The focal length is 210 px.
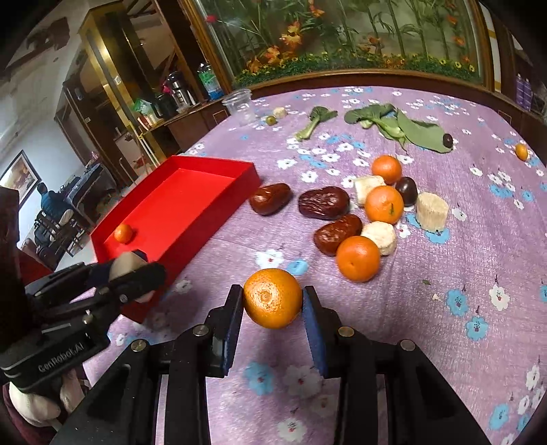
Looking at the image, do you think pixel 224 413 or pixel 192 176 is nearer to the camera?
pixel 224 413

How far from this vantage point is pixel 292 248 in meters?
0.189

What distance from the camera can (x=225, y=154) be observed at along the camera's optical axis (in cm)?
38.1

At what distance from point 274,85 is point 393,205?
131.9 cm

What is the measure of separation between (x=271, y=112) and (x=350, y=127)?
0.866ft

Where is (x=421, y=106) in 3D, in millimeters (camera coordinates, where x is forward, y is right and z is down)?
(320, 351, -300)

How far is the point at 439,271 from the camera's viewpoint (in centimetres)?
12.6

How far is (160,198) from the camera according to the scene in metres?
0.337

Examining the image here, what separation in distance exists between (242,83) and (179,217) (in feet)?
4.542

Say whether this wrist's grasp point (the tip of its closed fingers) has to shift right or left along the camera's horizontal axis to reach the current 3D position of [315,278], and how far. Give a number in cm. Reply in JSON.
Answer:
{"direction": "right", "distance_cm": 3.5}

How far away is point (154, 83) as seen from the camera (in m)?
1.477

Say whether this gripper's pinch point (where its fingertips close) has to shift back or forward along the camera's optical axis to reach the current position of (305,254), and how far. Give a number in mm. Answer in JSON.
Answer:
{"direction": "forward", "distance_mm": 48}

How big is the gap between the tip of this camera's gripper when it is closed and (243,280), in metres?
0.060

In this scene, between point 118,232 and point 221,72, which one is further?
point 221,72

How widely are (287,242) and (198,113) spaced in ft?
4.880

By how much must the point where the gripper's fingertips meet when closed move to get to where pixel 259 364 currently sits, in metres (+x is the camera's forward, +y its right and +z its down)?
(0.000, -0.008, 0.055)

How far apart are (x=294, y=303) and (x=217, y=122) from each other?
1588mm

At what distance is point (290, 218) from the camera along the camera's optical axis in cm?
21.4

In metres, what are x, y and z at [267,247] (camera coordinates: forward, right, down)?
(0.199, -0.002, 0.011)

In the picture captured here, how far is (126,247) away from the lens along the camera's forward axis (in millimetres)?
275

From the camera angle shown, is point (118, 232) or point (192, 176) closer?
point (118, 232)

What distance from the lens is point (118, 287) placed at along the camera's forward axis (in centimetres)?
10.0

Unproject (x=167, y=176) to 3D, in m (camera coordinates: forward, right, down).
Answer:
(0.379, -0.210, -0.122)

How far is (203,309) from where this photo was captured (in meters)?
0.174

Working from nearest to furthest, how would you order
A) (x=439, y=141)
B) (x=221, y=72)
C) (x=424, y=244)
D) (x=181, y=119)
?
(x=424, y=244)
(x=439, y=141)
(x=221, y=72)
(x=181, y=119)

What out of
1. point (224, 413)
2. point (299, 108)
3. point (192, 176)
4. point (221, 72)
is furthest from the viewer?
point (221, 72)

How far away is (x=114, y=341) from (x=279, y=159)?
33.1cm
